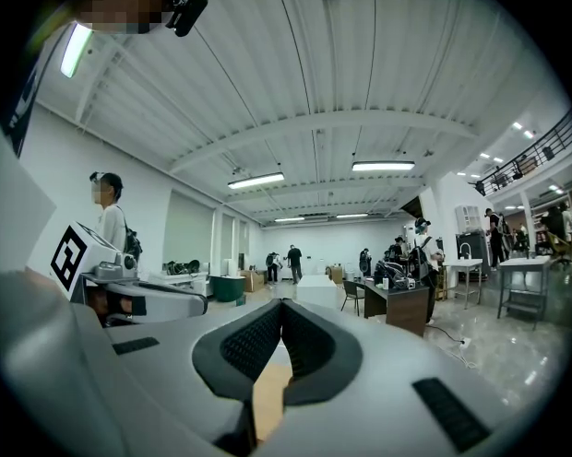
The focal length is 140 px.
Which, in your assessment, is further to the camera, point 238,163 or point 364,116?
point 238,163

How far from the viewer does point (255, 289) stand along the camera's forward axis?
4.11 meters

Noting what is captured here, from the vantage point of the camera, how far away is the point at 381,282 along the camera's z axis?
1320mm

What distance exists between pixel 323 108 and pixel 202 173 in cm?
260.4

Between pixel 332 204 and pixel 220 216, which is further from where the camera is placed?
pixel 332 204

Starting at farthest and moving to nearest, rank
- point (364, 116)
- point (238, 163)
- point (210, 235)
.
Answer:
1. point (210, 235)
2. point (238, 163)
3. point (364, 116)

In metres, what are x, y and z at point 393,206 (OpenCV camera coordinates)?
(3.650, -0.734, 4.046)

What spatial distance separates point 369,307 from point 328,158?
2.57m

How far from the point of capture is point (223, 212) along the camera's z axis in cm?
396.2

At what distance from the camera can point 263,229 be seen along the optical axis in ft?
17.26

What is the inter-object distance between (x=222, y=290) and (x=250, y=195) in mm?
2535

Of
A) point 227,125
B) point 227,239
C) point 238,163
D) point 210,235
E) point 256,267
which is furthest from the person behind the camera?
point 256,267

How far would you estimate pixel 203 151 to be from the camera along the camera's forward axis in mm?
1883

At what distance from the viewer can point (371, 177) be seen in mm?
3009

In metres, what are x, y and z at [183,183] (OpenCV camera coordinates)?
(-2.333, -1.026, 2.638)

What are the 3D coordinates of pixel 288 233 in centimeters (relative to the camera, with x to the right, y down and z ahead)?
(8.4, 18.6, 503.2)

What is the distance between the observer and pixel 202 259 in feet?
10.50

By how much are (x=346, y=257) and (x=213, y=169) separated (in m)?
4.71

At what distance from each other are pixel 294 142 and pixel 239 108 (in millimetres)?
978

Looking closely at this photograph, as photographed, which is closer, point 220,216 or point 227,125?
point 227,125

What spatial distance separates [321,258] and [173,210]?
4.50 m

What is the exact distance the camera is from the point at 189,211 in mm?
2897

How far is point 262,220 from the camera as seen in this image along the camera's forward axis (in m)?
4.97
